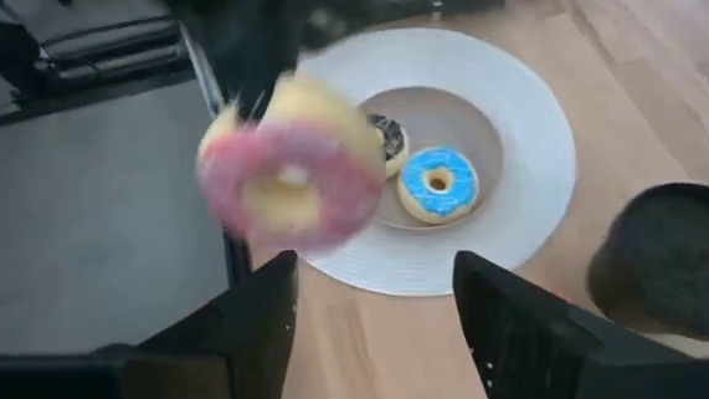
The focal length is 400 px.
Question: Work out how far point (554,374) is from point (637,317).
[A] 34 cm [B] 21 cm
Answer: A

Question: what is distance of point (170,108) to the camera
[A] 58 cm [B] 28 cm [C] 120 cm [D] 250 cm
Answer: A

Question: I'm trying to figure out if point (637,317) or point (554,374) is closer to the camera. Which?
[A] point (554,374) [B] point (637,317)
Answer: A

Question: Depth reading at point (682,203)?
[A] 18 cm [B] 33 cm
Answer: B

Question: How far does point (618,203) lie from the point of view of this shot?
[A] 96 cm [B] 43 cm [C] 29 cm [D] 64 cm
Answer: B

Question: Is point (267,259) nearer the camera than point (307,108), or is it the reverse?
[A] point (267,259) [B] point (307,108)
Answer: B

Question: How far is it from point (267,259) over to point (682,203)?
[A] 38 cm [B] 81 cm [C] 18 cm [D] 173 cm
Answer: A

